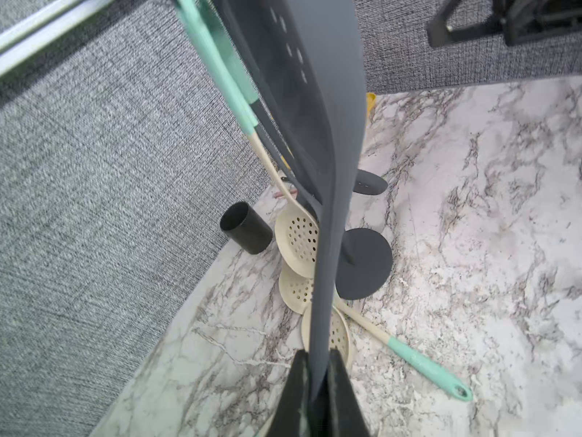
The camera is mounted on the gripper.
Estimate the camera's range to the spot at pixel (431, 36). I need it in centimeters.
18.4cm
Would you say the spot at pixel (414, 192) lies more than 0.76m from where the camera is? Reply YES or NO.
NO
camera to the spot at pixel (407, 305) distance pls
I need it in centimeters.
36.0cm
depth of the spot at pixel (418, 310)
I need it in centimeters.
35.0cm
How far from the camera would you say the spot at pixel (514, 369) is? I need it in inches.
10.4in
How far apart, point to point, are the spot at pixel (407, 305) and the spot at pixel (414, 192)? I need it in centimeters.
21.3cm
